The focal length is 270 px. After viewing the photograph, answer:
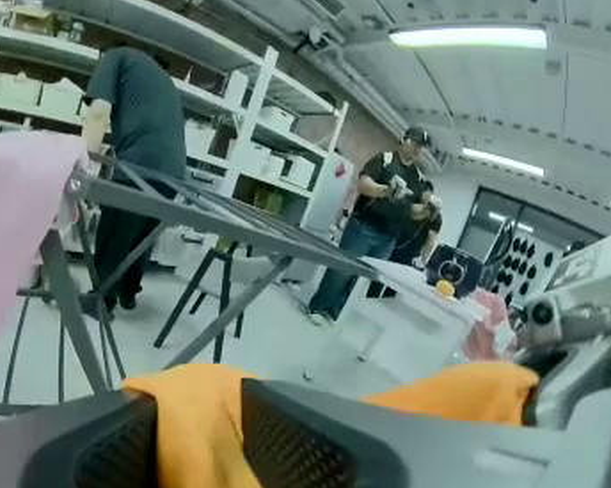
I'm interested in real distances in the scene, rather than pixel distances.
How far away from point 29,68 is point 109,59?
135.7cm

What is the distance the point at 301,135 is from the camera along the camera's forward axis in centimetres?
313.1

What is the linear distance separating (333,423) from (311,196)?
272.0cm

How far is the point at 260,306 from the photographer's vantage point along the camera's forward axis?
2.219 meters

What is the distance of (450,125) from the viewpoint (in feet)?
12.941

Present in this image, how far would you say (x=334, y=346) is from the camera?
2.090m

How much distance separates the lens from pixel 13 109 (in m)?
0.810

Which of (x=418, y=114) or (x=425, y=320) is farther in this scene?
(x=418, y=114)

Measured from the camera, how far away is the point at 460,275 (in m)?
1.349

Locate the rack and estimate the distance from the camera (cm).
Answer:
(198,215), 25.3 cm

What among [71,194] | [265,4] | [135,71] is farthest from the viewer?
[265,4]

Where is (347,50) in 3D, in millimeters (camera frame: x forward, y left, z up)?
(2762, -591, 2143)

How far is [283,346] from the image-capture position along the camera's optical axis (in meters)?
1.760

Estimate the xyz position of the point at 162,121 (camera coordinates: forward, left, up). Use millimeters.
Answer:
(927, 551, 516)

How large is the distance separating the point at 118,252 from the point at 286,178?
5.980 ft

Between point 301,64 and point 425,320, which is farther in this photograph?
point 301,64

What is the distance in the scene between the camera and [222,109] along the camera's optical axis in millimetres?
1886

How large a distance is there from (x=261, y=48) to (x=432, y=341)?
2890 millimetres
